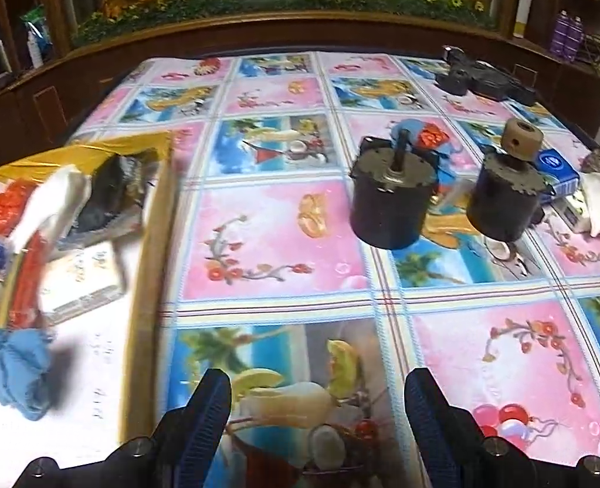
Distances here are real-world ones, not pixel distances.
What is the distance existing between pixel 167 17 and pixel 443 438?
58.03 inches

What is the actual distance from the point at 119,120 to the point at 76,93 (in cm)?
110.7

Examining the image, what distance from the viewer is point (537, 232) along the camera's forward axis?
0.278 metres

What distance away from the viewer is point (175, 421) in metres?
0.081

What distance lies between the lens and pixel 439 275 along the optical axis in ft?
0.797

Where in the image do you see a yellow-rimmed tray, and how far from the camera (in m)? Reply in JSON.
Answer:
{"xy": [152, 226], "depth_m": 0.230}

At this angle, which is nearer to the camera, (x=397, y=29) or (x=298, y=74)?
(x=298, y=74)

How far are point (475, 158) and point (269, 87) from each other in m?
0.306

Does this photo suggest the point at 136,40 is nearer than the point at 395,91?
No

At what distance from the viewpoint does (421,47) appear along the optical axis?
3.929 feet

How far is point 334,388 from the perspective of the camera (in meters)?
0.186

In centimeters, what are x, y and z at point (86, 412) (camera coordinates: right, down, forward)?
(-12.7, 9.4, 16.8)

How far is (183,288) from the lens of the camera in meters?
0.238

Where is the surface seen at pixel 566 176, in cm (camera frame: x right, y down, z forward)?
(25.0, -7.2, 27.1)

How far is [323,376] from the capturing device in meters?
0.192

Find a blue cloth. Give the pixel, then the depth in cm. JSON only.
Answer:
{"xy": [18, 366], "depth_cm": 14.5}

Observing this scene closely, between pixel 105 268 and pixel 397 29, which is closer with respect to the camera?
pixel 105 268

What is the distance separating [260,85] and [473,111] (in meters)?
0.314

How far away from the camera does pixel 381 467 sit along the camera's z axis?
0.501 feet
